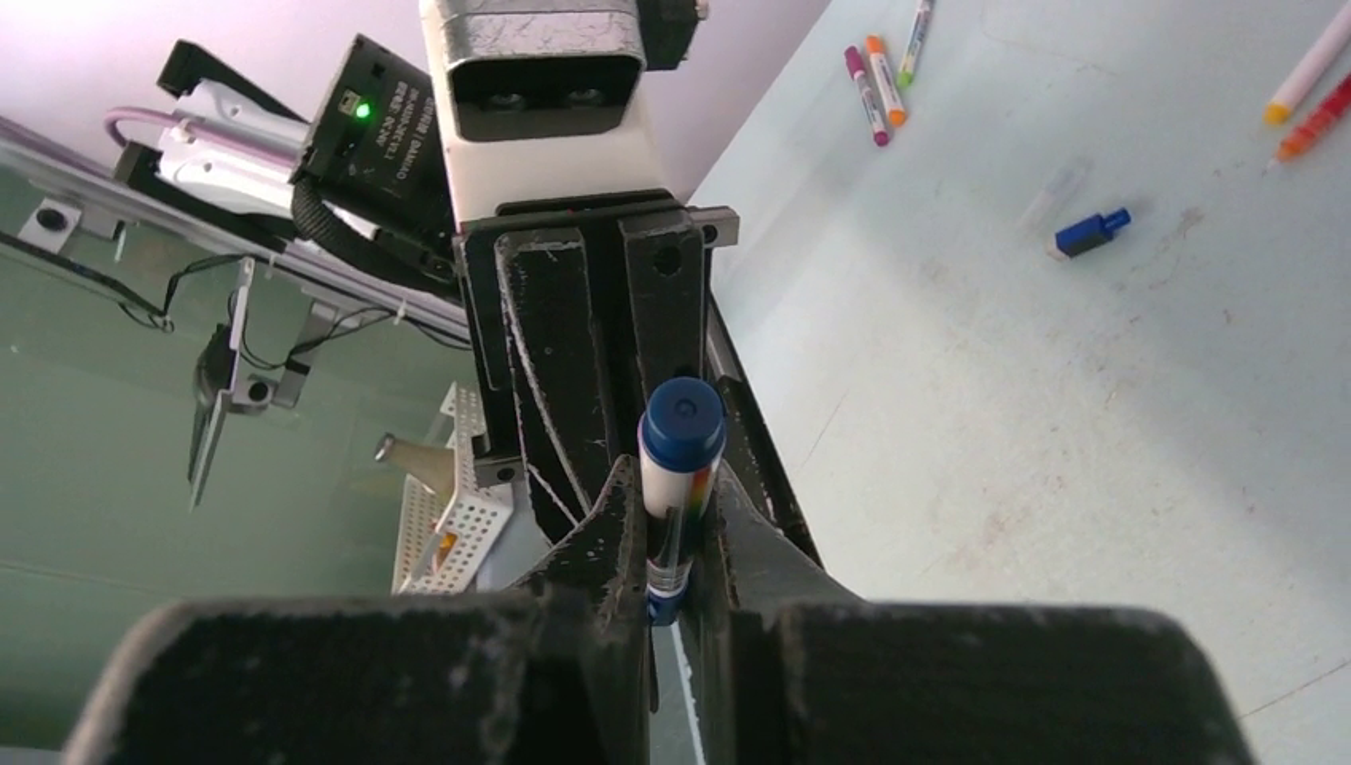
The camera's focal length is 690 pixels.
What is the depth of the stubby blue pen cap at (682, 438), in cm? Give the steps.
Actual size ≈ 1.3 cm
Endpoints: (682, 378), (682, 472)
Size in pixels = 472 - 378 = 94 px
Depth = focal length × actual size / size in pixels = 690 × 1.3 / 94 = 9.5 cm
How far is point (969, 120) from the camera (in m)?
0.465
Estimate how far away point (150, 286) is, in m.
0.856
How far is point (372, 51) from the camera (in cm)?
22.2
